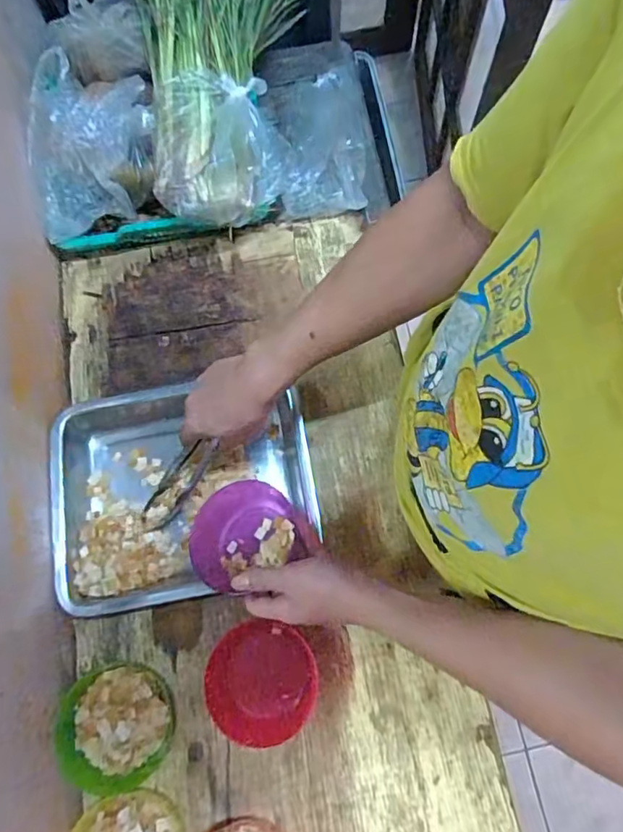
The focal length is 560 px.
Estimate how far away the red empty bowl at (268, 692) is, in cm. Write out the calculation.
Endpoints: (260, 619), (260, 750)
Real size: about 13.9 cm
Apparent size = 750 - 619 = 131 px
Distance from the camera = focal length * real size / apparent size = 560 * 13.9 / 131 = 59.4 cm
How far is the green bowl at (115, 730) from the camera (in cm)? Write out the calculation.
Endpoints: (115, 663), (115, 794)
Real size: about 13.9 cm
Apparent size = 794 - 663 = 131 px
Distance from the camera = focal length * real size / apparent size = 560 * 13.9 / 131 = 59.4 cm
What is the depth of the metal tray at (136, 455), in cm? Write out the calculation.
Endpoints: (48, 501), (318, 501)
Real size: about 32.3 cm
Apparent size = 318 - 48 = 270 px
Distance from the camera = focal length * real size / apparent size = 560 * 32.3 / 270 = 67.0 cm
